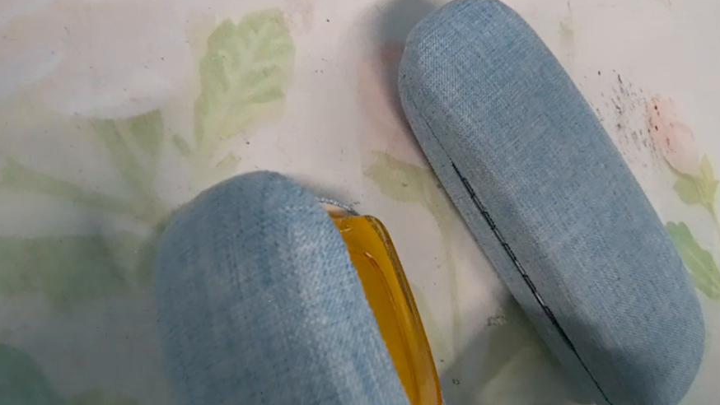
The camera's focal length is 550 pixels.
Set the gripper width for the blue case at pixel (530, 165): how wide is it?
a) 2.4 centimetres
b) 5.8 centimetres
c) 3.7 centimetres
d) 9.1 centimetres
b) 5.8 centimetres
